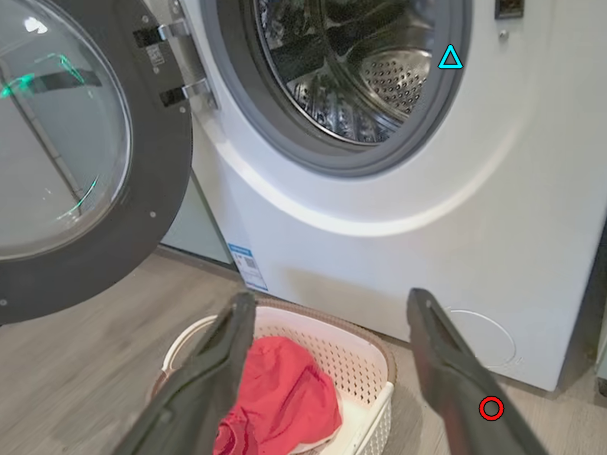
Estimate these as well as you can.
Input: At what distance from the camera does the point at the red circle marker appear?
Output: Roughly 65 mm.
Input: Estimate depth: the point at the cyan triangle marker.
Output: About 329 mm.
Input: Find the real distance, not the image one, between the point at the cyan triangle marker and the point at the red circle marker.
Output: I get 337 mm.
